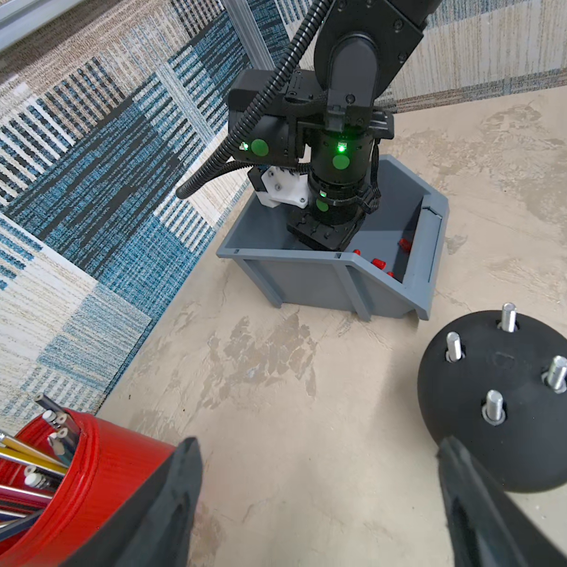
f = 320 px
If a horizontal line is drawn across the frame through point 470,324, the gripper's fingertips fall below it.
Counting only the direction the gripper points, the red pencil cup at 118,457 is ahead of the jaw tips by 118 mm.
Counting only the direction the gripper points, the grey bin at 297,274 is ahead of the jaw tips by 268 mm.
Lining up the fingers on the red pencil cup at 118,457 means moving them 178 mm to the left and 170 mm down.
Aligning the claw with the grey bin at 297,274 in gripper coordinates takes 29 mm to the left and 78 mm down.
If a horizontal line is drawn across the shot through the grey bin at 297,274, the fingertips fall below it.
